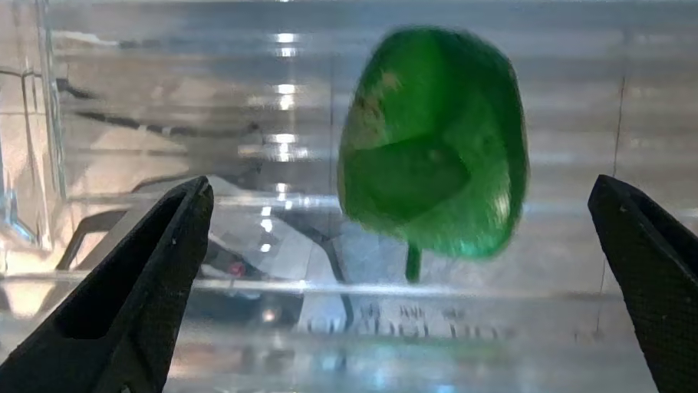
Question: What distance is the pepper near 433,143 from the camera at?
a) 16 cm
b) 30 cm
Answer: a

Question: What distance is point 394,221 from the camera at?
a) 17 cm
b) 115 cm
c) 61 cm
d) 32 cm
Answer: a

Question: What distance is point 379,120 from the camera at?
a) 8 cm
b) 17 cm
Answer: b

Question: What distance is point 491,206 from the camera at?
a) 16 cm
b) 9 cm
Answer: a

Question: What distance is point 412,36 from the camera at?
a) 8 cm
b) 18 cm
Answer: b

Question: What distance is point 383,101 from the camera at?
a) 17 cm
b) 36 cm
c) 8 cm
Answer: a

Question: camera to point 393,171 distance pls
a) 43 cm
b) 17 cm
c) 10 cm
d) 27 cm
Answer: b

